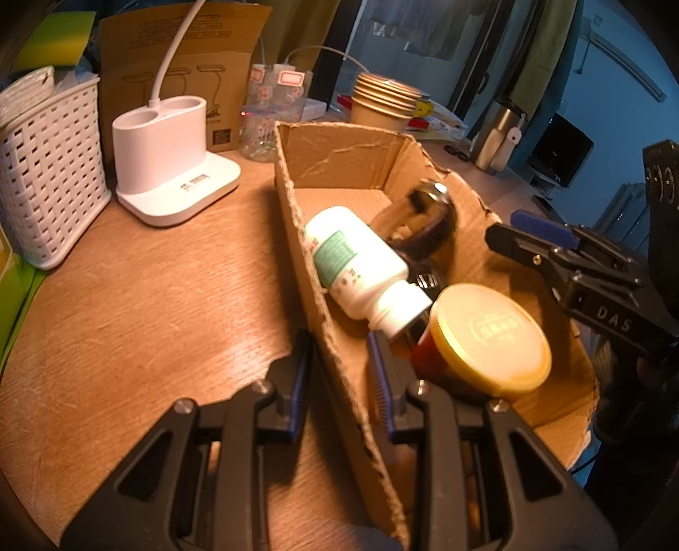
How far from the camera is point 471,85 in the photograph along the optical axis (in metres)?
0.82

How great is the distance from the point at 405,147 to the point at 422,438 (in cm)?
22.9

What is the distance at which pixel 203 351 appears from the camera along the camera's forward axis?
0.12 meters

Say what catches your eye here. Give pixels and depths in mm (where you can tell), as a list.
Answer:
- cardboard sheet [178, 63]
- torn cardboard box [340, 157]: 215 mm
- yellow lid [488, 335]: 81 mm
- wooden table [148, 296]: 125 mm
- white pill bottle [357, 262]: 128 mm
- white basket [46, 169]

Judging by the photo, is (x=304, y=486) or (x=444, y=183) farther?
(x=444, y=183)

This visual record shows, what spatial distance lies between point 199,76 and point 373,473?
30.9cm

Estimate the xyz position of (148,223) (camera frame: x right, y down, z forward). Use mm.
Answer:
(-142, -38, 156)

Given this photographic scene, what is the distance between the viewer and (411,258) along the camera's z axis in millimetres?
158

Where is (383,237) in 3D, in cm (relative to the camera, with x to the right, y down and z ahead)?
(3.0, -2.3, 16.3)

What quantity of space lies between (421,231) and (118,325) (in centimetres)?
19.5

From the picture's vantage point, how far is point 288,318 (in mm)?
145

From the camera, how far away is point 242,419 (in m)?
0.06

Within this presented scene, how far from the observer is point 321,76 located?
0.46m

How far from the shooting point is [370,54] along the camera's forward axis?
5.482 ft

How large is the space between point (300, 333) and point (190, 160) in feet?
0.61

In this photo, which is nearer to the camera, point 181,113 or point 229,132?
point 181,113

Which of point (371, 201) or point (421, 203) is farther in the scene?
point (371, 201)

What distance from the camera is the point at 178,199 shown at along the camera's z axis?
167 millimetres
